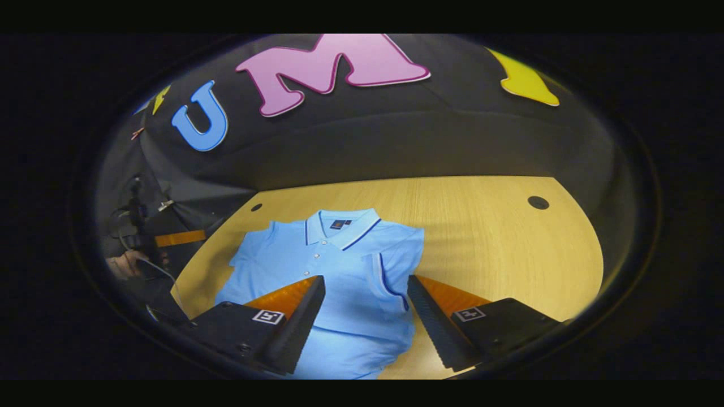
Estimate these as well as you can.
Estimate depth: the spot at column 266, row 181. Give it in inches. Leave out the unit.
22.5

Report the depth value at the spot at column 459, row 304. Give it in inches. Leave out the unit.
3.2

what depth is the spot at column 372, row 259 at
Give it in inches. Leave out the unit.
11.1

